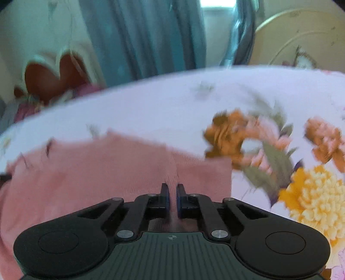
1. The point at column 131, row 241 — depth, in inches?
Roughly 2.1 in.
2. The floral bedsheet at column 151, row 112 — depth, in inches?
Roughly 11.1 in.
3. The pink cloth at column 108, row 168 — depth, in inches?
Roughly 7.8 in.
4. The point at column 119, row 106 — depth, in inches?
Roughly 12.7 in.
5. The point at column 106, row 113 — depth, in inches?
Roughly 12.4 in.
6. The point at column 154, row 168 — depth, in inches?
Roughly 7.2 in.
